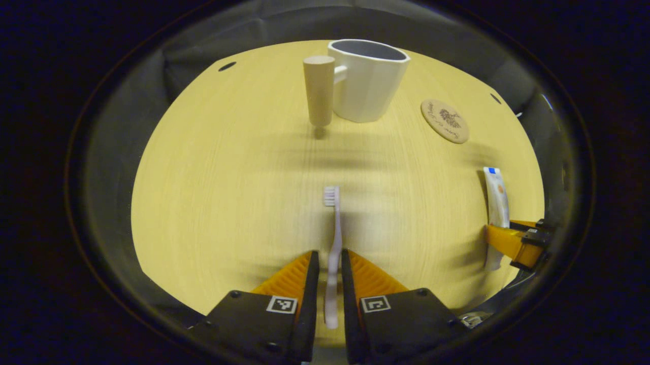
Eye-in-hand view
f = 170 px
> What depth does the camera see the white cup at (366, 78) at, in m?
0.119m.
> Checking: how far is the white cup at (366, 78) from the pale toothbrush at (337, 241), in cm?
17.7cm.
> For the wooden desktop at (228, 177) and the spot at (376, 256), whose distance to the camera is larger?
The wooden desktop at (228, 177).
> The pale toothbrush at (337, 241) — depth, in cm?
14.1cm.
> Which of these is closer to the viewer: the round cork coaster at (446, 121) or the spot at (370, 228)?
The spot at (370, 228).
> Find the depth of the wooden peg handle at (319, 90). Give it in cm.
9.8cm.
